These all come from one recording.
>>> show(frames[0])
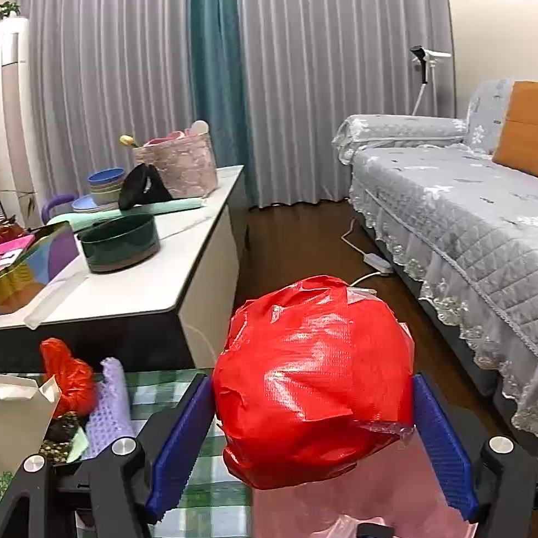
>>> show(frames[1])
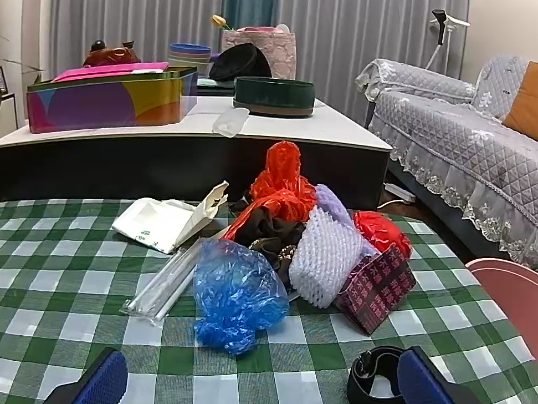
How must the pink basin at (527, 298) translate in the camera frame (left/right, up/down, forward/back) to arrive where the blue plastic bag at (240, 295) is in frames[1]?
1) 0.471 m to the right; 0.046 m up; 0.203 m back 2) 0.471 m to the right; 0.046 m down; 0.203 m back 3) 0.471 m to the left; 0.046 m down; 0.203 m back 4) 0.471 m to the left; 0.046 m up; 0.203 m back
4
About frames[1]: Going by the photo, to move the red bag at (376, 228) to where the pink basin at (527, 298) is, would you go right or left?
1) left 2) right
2
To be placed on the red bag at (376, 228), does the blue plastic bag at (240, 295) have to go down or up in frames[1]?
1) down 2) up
2
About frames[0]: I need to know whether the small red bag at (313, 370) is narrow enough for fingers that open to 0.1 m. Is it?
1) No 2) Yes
2
